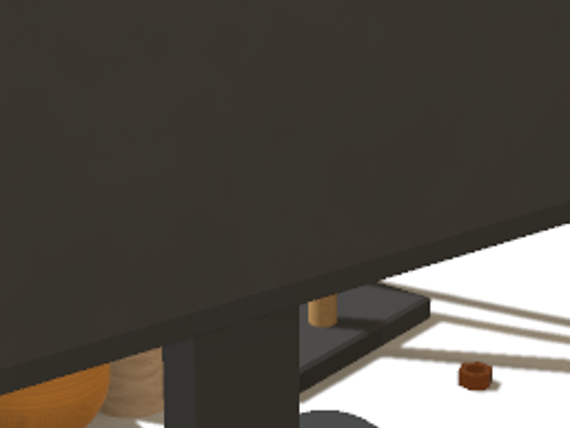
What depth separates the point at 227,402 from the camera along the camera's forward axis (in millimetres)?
865

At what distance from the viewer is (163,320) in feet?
2.681

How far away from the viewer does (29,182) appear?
0.758 metres

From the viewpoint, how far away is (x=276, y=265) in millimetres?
845

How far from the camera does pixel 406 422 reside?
101.4 centimetres

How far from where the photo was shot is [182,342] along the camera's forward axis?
0.851 metres
